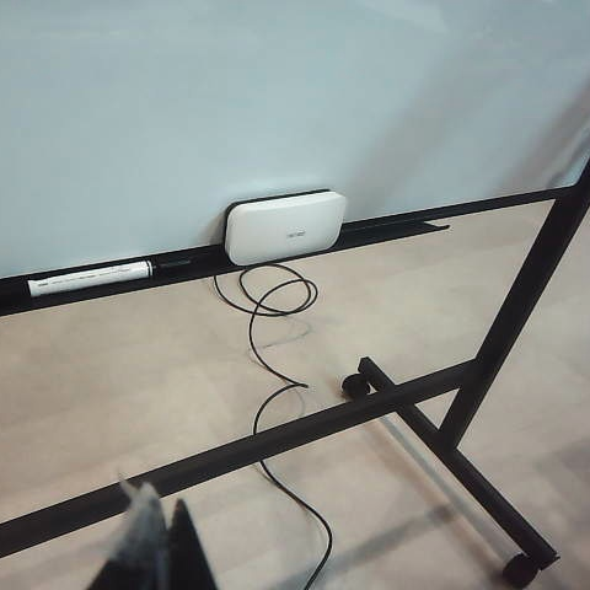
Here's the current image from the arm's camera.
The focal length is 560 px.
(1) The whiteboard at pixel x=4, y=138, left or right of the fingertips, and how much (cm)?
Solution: That's 14.7 centimetres left.
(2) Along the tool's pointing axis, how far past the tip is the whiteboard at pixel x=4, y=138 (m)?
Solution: Something like 0.339 metres.
